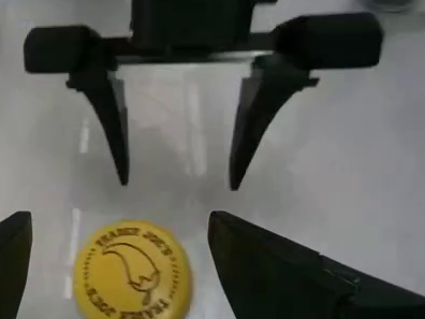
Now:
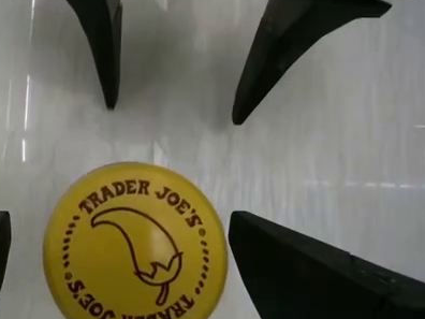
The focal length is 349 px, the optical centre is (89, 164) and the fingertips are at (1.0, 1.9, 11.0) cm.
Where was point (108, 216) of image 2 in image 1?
[113, 248]
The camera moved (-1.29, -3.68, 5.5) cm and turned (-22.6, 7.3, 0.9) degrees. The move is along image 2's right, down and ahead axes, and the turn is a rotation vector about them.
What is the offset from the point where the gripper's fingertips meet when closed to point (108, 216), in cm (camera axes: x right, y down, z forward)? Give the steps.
Same point in image 1: (113, 248)
Lens distortion: small
With the camera's turn undone = (113, 248) rotated by (22.6, -7.3, -0.9) degrees = (68, 108)
Shift in y = 108 - 216 = -108 px
Pixels from centre = 108 - 164 = -56 px
Depth = (focal length * move down - pixels from centre * move ahead) / shift = (349 * (-3.68) - (-56) * 5.5) / (-108) = (-1284.32 - (-308)) / (-108) = -976.32 / (-108) = 9.0 cm
Right of the camera = (x - centre x) * depth / focal length = (108 - 89) * 9.0 / 349 = 0.5 cm
Down from the camera = (y - centre y) * depth / focal length = (216 - 164) * 9.0 / 349 = 1.3 cm
Offset = (right, down, depth) - fingertips = (0.5, 1.3, 9.0) - (1.0, 1.9, 11.0) = (-0.5, -0.6, -2.0) cm
Between the fingers? maybe
